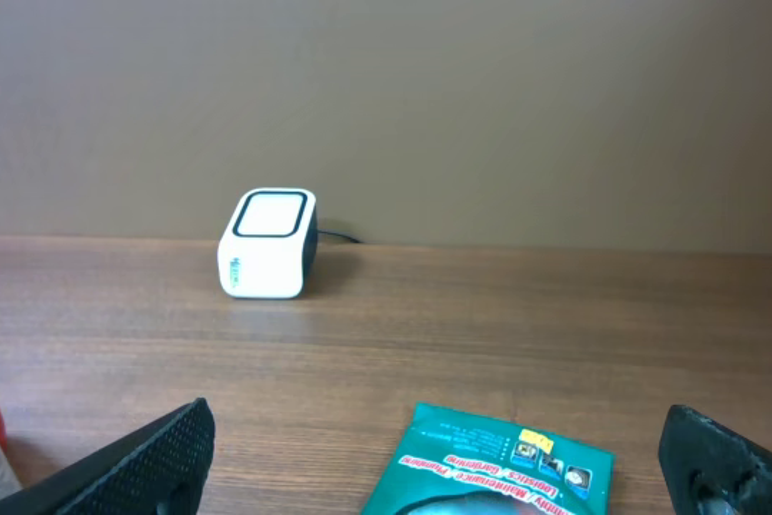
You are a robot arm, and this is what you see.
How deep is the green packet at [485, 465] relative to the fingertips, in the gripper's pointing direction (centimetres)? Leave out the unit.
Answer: 13.1
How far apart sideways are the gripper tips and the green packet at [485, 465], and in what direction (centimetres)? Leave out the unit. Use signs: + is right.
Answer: 2.8
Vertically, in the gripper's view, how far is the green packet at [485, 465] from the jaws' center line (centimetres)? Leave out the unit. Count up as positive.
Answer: -16.1
